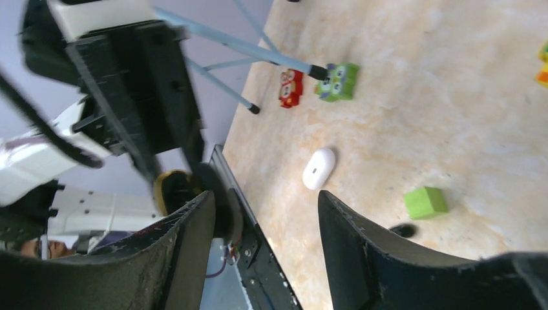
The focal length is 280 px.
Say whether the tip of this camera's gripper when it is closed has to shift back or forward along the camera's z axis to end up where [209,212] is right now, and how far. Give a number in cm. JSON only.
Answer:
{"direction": "back", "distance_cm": 2.1}

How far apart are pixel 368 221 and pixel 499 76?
23.5cm

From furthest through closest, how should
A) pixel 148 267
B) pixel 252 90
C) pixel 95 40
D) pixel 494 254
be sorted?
pixel 252 90 > pixel 494 254 > pixel 95 40 > pixel 148 267

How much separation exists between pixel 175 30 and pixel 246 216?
1.510 feet

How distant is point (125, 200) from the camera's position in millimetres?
483

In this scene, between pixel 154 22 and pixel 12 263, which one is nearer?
pixel 12 263

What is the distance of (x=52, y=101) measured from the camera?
0.63 m

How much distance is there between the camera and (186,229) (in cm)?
9.4

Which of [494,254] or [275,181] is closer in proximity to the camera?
[494,254]

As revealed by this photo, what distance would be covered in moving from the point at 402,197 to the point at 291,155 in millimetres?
229

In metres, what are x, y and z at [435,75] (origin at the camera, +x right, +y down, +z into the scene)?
(0.170, -0.086, 0.292)

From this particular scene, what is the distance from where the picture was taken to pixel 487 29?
255 millimetres

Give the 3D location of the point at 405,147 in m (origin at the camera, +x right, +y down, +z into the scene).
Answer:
(0.146, -0.010, 0.309)

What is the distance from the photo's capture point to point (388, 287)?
60 millimetres

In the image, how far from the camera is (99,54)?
6.95 inches

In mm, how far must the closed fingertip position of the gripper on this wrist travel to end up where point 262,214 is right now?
422

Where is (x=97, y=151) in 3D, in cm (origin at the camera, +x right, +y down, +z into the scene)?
(-20.5, -0.6, 32.1)

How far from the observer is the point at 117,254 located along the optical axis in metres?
0.07

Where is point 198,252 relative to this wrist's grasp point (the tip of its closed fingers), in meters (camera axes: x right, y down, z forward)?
(-0.026, 0.017, -0.039)

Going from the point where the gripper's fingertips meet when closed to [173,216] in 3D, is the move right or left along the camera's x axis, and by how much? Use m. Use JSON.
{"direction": "left", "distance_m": 0.033}

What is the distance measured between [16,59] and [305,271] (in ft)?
2.32

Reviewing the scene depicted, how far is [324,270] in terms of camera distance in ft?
1.27

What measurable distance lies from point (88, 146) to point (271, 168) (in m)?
0.32

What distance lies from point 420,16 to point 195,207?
13.33 inches

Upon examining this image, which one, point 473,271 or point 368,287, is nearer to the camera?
point 473,271

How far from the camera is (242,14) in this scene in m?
0.69

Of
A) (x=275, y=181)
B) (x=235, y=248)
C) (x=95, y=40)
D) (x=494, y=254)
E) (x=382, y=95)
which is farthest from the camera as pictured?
(x=235, y=248)
